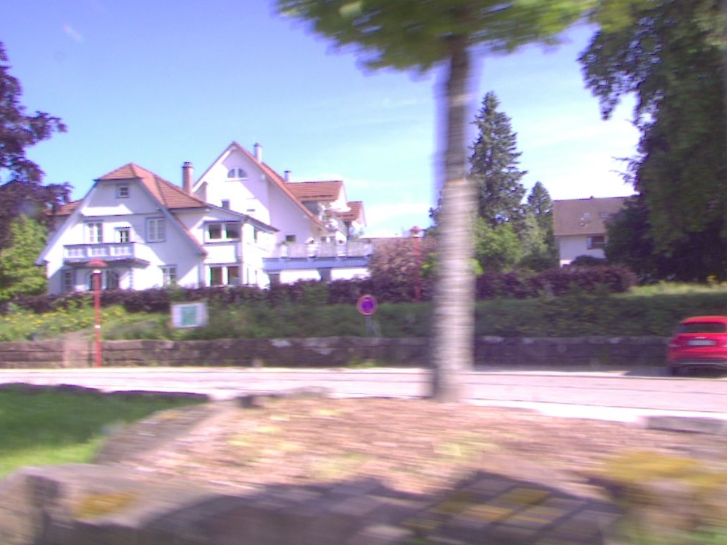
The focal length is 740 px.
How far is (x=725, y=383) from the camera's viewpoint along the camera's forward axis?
14.9 meters

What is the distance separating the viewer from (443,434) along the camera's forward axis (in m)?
4.54

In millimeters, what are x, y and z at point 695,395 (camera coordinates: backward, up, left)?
(-12599, -2138, -6013)

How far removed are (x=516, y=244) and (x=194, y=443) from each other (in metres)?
65.7

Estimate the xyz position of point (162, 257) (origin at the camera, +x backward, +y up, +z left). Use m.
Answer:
(-47.02, 0.79, 11.80)

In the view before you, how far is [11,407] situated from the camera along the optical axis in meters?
8.44

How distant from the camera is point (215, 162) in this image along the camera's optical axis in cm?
6439

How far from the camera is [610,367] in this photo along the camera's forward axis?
21185 millimetres

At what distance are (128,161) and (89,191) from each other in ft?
9.65

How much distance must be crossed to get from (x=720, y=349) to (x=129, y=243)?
36634 millimetres

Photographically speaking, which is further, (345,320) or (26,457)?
(345,320)

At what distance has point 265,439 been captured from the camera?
4905 mm

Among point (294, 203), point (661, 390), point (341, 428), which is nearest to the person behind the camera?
point (341, 428)

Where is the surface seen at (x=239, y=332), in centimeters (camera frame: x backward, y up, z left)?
(-2666, -205, 420)

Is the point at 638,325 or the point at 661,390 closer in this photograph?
the point at 661,390

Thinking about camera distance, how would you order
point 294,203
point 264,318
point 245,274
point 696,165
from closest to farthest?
point 696,165
point 264,318
point 245,274
point 294,203

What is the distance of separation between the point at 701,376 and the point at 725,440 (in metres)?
13.8

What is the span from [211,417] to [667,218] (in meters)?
22.9

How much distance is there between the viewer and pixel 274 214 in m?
64.2

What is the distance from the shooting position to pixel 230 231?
50.2m

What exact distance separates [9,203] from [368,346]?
1864cm

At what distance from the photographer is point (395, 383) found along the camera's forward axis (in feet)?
53.8

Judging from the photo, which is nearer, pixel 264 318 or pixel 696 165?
pixel 696 165
